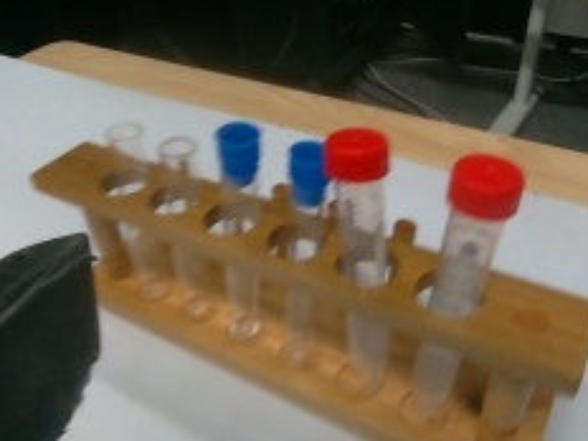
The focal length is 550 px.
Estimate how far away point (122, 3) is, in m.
1.59
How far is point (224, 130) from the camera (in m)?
0.20
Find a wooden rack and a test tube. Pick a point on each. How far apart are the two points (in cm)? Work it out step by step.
Wooden rack: at (520, 343), depth ≈ 16.7 cm
Test tube: at (487, 178), depth ≈ 15.4 cm
Difference in the image plane ≈ 5.1 cm
Depth difference = 16.7 - 15.4 = 1.3 cm
Total distance = sqrt(difference in the image plane^2 + depth difference^2) = sqrt(5.1^2 + 1.3^2) = 5.3 cm
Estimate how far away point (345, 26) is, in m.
1.81
